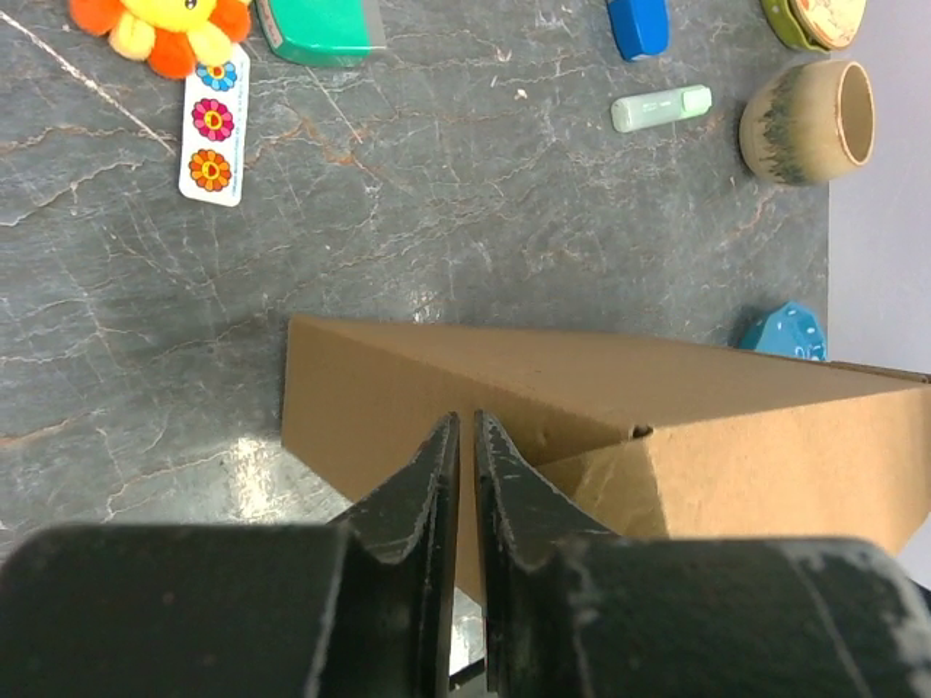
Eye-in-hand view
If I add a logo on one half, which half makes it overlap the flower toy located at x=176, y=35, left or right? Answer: left
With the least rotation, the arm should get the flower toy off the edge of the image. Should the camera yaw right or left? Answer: right
